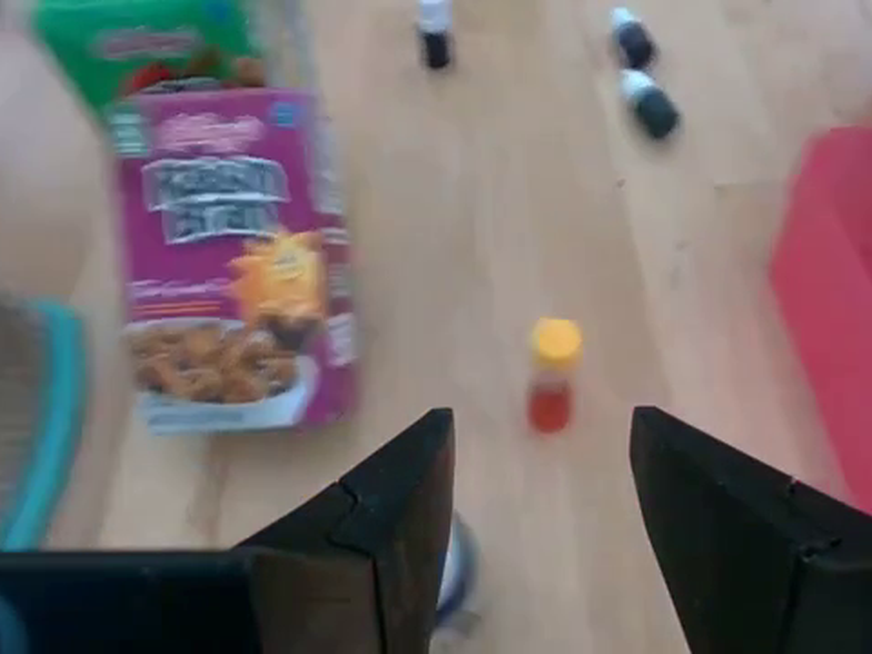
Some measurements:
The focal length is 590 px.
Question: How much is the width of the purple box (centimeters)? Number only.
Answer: 8.0

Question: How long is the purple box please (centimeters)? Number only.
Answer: 12.0

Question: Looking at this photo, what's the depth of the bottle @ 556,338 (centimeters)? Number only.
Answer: 19.4

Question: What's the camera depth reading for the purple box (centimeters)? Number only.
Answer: 21.4

